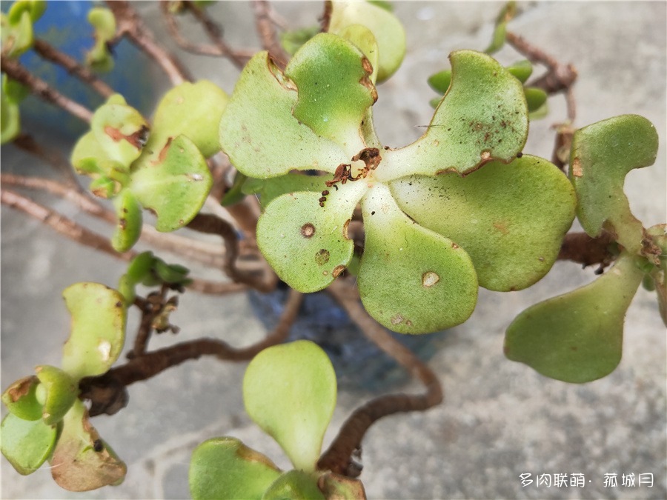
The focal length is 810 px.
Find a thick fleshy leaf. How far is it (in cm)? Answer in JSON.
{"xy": [496, 217], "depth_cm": 17.9}
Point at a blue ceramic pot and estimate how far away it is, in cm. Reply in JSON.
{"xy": [344, 341], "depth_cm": 30.6}
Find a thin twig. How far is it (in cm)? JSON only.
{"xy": [173, 356], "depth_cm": 22.6}
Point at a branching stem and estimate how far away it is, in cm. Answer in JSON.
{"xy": [379, 404], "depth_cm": 22.8}
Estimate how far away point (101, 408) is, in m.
0.208
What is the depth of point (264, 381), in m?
0.206
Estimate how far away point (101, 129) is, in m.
0.213
